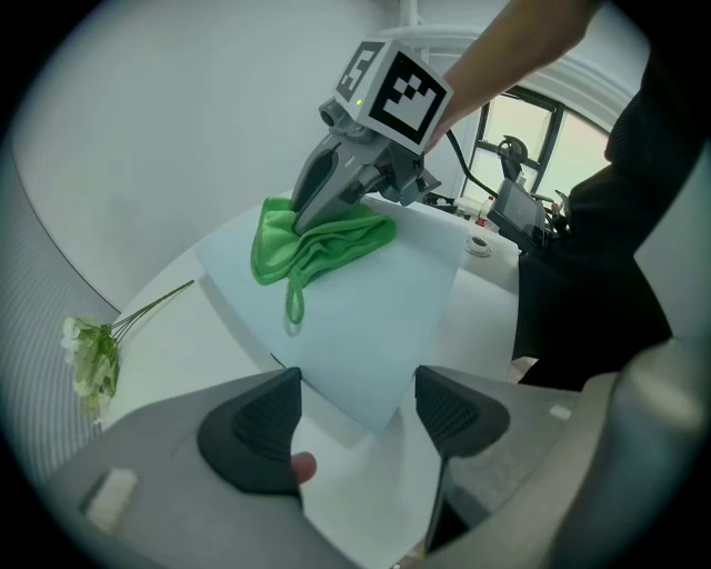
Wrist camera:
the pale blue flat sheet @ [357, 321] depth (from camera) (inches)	4.2
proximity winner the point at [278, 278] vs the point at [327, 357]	point at [327, 357]
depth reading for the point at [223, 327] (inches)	6.9
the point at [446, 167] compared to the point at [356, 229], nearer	point at [356, 229]
